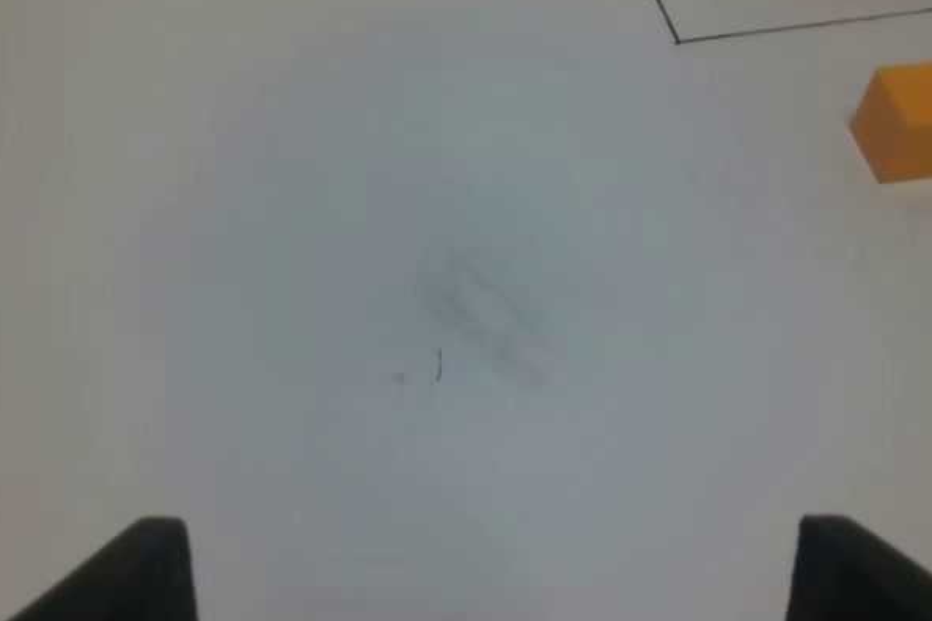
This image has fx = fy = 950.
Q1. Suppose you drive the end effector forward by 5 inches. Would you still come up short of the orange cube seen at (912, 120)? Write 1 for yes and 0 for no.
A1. 1

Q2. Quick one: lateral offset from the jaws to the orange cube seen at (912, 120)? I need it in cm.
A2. right: 20.0

